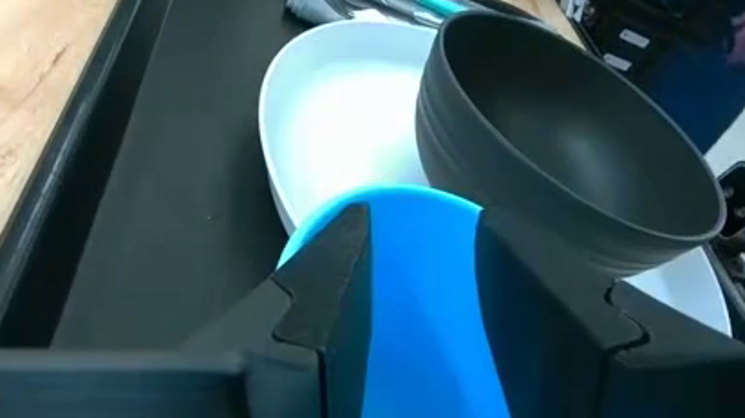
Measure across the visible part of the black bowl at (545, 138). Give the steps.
True span: about 14.2 cm
Opposite edges: (424, 74), (722, 222)
Span in the image = sqrt((722 - 424)^2 + (222 - 74)^2) = 333 px
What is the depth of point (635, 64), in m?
0.788
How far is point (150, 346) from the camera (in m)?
0.183
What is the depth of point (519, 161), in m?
0.208
